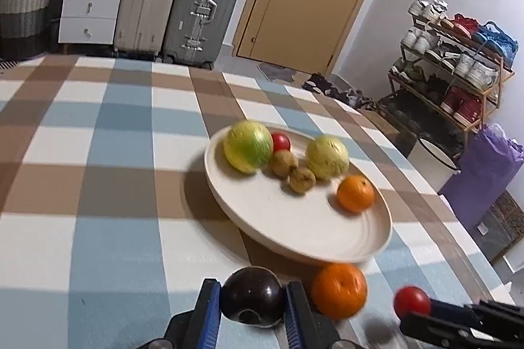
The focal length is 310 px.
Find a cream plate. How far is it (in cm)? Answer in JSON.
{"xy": [301, 227], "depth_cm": 27.5}
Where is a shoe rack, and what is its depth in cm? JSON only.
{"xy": [450, 62], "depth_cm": 120.1}
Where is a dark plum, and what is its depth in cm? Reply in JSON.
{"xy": [252, 304], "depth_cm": 11.3}
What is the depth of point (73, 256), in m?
0.18
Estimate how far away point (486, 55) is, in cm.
104.0
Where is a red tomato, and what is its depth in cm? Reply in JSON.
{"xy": [412, 302], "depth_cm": 19.6}
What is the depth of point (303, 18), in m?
2.09
